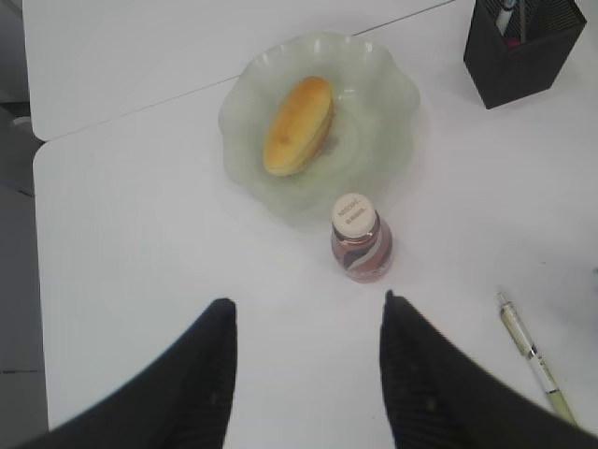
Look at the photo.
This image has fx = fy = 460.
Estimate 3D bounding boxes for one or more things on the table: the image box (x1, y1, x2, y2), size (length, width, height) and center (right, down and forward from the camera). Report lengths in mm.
- glass bottle with white cap: [332, 194, 393, 282]; [47, 46, 166]; [59, 24, 412] mm

